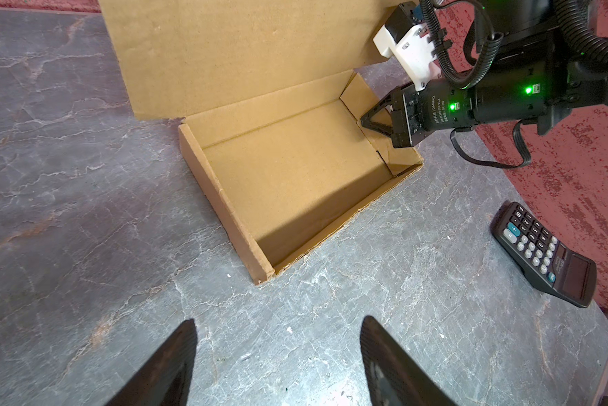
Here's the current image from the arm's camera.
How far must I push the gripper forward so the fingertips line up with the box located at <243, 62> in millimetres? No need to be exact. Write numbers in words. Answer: One hundred seventy-three millimetres
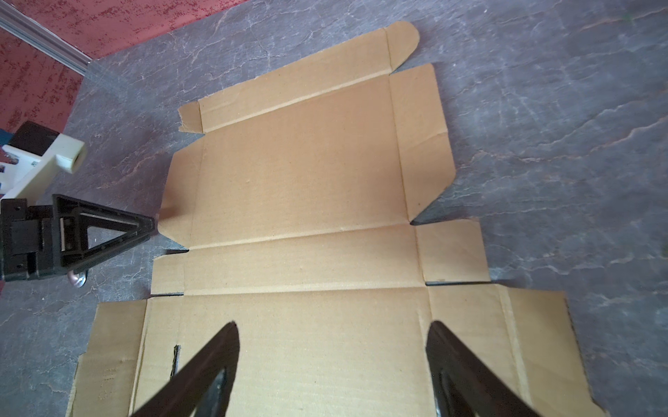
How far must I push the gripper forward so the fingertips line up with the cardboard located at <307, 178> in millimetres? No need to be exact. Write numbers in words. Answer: One hundred eighty-five millimetres
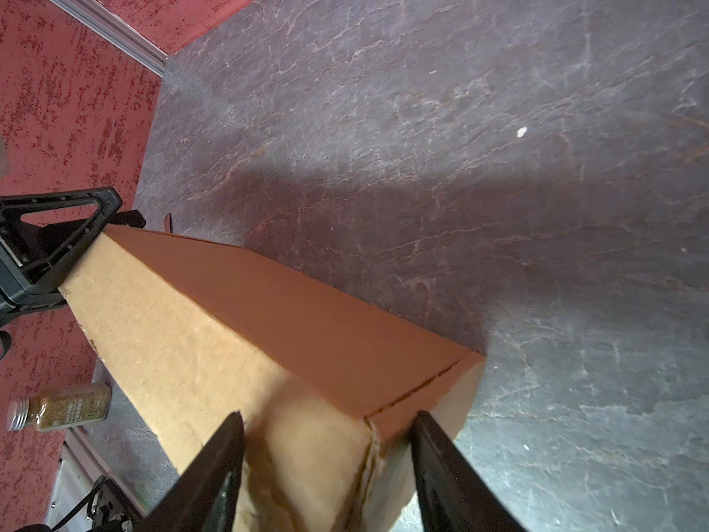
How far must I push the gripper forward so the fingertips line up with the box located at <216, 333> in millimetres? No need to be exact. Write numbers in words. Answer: Thirty-one millimetres
